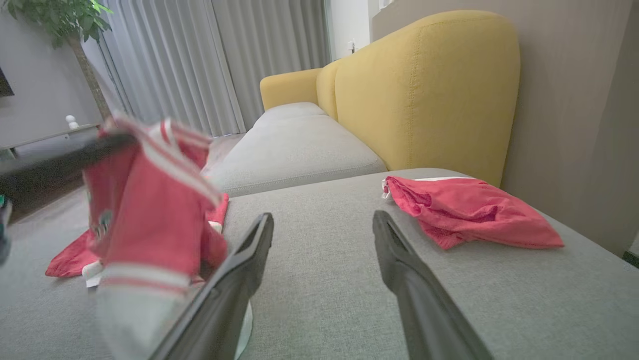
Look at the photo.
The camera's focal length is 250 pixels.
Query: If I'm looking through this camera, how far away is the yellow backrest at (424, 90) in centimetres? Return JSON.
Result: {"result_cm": 57.6}
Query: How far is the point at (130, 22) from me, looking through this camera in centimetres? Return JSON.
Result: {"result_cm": 300.3}
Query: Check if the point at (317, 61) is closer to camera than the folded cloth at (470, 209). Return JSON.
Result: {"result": false}
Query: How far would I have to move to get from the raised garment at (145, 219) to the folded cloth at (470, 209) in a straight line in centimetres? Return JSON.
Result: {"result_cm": 31.3}
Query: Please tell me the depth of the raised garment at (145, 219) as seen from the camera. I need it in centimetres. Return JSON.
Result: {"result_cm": 17.3}
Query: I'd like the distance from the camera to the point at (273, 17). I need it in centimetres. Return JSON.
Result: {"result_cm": 315.6}
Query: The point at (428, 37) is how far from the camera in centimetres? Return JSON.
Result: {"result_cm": 54.7}
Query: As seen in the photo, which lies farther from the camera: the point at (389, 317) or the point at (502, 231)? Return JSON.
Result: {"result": "point at (502, 231)"}
